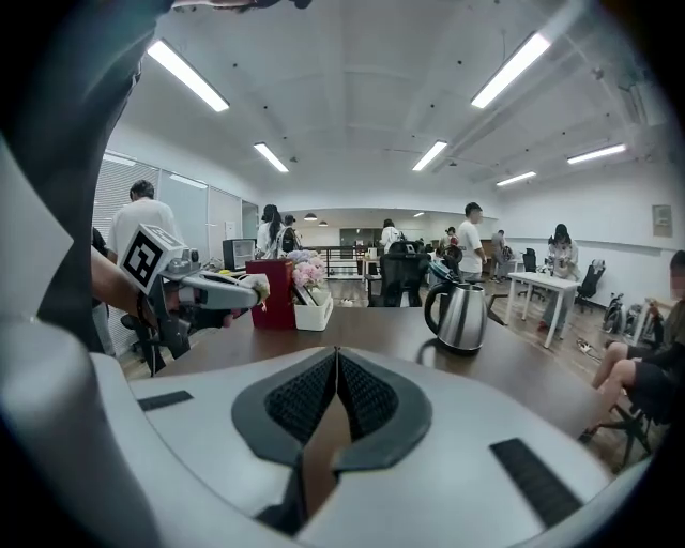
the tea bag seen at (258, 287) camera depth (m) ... 0.22
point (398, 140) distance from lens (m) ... 3.19
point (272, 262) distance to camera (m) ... 0.58
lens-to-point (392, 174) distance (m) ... 4.26
